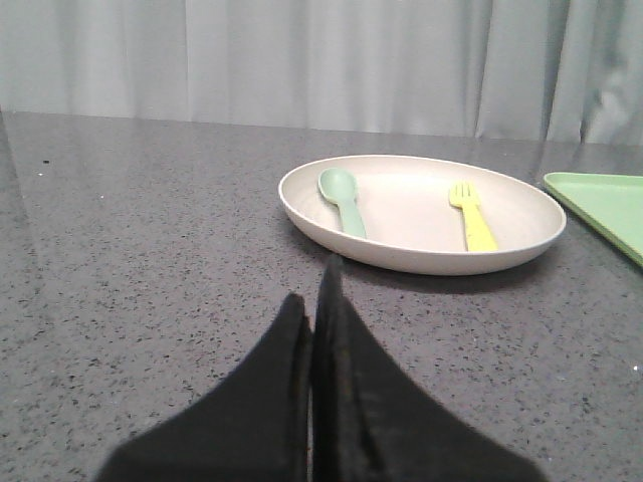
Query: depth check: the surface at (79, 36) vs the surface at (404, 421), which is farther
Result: the surface at (79, 36)
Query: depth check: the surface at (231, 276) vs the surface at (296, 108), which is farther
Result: the surface at (296, 108)
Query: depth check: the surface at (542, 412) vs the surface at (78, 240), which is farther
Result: the surface at (78, 240)
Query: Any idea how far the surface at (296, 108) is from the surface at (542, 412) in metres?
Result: roughly 0.595 meters
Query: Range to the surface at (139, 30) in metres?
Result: roughly 0.703 meters
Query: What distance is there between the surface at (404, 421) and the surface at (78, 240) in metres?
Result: roughly 0.350 meters
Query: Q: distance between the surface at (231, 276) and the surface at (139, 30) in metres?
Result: roughly 0.527 meters
